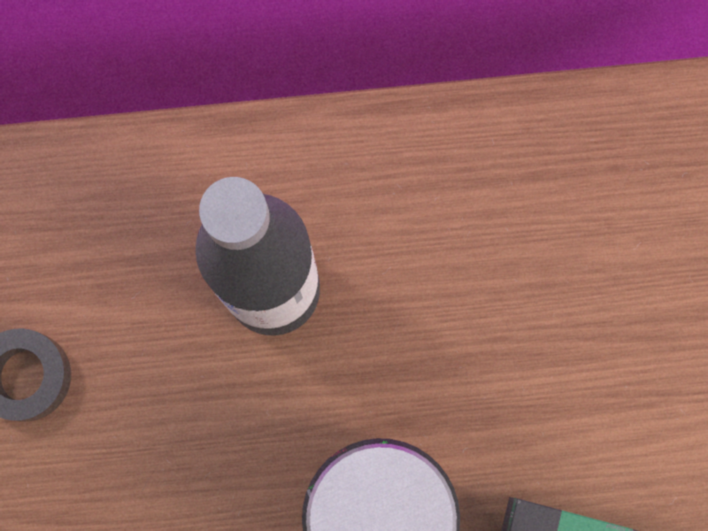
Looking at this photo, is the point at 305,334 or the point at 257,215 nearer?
the point at 257,215

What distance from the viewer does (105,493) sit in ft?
2.405

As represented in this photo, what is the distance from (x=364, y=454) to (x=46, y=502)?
0.237 meters

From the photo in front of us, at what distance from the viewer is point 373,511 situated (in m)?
0.604

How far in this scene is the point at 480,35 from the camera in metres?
1.004

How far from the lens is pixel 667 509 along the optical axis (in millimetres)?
728

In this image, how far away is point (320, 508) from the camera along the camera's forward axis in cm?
60.4

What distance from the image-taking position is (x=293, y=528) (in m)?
0.728

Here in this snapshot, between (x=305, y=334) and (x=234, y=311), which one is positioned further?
(x=305, y=334)

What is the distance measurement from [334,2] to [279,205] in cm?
34.3

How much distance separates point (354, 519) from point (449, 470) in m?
0.143

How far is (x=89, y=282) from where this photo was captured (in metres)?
0.756

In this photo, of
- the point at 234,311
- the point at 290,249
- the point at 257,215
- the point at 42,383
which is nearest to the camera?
the point at 257,215

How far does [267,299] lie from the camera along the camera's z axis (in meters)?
0.610

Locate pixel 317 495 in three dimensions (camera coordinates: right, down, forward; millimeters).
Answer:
(-19, 118, 605)

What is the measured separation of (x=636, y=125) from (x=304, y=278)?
27.2 cm

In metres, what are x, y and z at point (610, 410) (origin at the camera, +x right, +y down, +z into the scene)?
(0.160, 0.090, 0.739)

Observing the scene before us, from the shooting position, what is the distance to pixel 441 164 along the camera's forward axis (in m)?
0.767

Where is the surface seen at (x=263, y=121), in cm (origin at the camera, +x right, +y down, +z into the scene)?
(-5.9, -9.4, 77.3)

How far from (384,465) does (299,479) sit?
0.138 m

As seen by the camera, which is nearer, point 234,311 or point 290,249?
point 290,249

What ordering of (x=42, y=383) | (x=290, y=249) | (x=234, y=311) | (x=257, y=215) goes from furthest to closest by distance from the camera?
1. (x=42, y=383)
2. (x=234, y=311)
3. (x=290, y=249)
4. (x=257, y=215)

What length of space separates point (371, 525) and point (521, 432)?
16.8 centimetres
